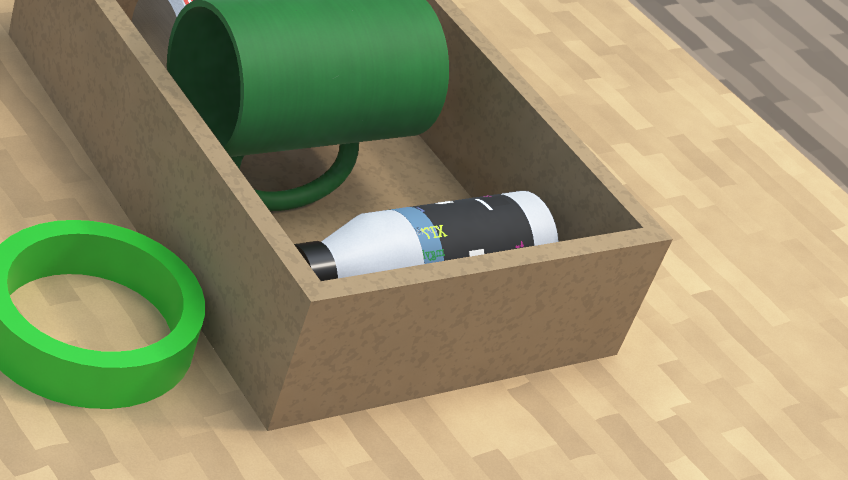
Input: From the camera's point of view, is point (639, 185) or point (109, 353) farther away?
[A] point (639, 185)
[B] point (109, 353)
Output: [A] point (639, 185)
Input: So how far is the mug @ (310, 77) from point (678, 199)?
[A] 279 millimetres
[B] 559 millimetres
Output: [A] 279 millimetres
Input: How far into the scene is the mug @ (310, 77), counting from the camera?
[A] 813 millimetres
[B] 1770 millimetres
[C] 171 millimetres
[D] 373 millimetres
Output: [A] 813 millimetres
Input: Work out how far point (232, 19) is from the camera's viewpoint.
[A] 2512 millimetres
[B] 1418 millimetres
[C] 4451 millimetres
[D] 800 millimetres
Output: [D] 800 millimetres
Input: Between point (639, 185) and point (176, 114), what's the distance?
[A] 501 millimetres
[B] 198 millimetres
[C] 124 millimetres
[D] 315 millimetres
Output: [D] 315 millimetres
